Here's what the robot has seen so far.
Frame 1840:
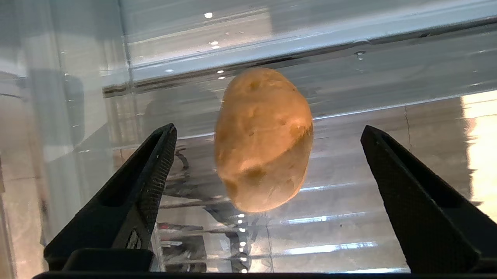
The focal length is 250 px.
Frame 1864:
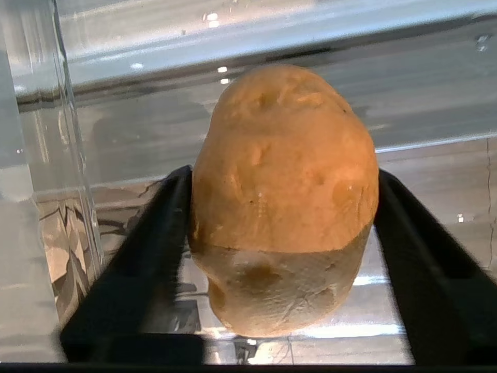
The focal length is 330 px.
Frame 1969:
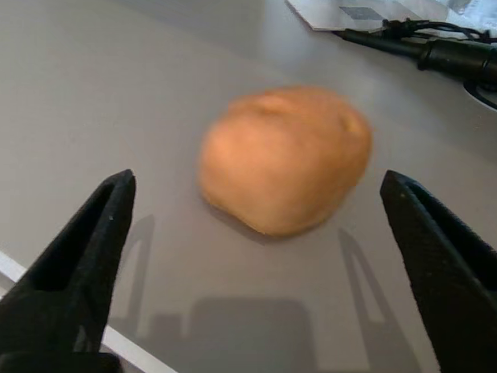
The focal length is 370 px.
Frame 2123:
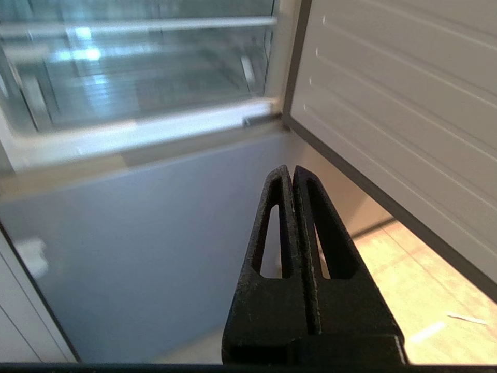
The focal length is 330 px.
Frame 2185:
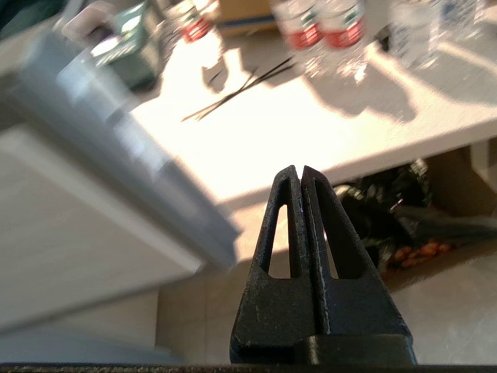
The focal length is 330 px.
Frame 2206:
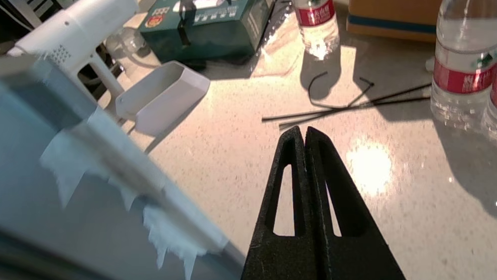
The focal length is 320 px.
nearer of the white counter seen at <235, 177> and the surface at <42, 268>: the surface at <42, 268>
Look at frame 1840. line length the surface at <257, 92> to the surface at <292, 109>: 2.1cm
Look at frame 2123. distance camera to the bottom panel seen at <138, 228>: 69.8cm
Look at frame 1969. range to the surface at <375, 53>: 29.4cm
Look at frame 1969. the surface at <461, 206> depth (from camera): 18.6cm
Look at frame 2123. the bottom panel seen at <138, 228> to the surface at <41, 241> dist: 16.8cm
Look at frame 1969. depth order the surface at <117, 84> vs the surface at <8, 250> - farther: the surface at <117, 84>
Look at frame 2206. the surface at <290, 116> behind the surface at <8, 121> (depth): 40.0cm
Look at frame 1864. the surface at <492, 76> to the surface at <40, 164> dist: 29.9cm
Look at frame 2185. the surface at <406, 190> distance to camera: 128.7cm
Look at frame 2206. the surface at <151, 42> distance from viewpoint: 65.5cm
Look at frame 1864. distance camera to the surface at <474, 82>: 19.6cm
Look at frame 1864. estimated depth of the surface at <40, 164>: 23.6cm
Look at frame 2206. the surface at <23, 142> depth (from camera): 12.9cm
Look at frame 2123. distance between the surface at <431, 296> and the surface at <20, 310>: 144.9cm
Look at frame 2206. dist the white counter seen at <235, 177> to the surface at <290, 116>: 13.5cm
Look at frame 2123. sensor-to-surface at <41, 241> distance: 60.8cm
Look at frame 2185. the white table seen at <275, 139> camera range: 57.8cm
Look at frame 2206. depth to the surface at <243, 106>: 57.4cm
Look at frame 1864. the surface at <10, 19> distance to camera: 16.3cm
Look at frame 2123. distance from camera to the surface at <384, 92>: 50.1cm
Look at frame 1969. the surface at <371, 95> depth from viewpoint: 24.5cm
